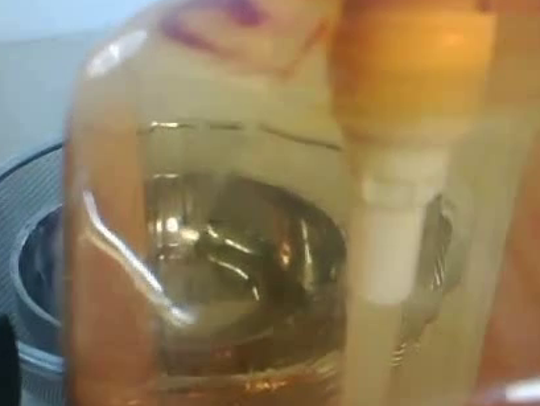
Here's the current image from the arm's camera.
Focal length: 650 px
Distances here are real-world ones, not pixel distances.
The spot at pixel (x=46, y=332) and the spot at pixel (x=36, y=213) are 9.3 centimeters apart.
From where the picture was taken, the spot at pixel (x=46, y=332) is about 24.7 centimeters away.
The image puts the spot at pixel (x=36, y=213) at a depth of 32.3 centimeters.
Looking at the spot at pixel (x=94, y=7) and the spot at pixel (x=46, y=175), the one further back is the spot at pixel (x=94, y=7).
